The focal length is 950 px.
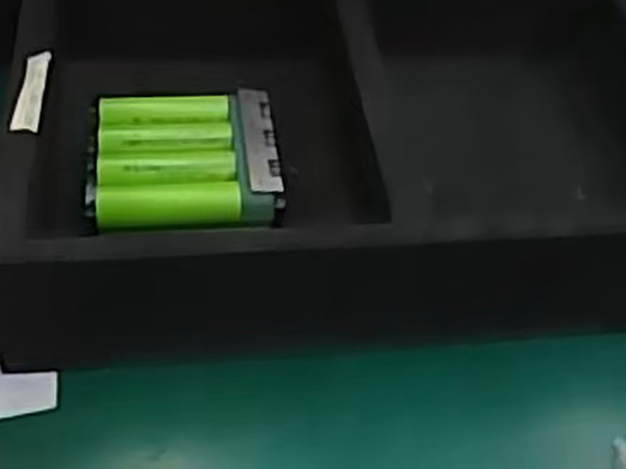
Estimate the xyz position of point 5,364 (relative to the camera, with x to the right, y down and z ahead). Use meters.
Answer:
(-0.216, 0.090, 0.692)

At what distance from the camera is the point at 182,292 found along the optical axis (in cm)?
65.5

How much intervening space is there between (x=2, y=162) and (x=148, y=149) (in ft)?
0.355

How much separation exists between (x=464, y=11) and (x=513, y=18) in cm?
5.0

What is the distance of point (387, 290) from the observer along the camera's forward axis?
2.236 ft

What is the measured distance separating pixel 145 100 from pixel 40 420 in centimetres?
27.0

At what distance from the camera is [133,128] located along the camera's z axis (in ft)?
2.508

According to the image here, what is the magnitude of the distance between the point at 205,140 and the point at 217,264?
15.0 cm

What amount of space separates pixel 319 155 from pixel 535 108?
247 mm

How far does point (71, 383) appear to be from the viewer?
691 millimetres

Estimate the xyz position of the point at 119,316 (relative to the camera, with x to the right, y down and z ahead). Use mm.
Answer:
(-132, 55, 666)

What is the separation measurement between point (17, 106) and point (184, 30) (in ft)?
0.895

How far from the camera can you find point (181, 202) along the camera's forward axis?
71.3 cm

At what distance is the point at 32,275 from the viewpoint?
627 mm

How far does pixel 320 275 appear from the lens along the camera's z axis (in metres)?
0.666

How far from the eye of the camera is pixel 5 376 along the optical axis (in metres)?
0.692

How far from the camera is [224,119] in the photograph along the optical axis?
0.777m

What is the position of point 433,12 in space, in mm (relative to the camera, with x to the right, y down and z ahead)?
(122, -225, 944)
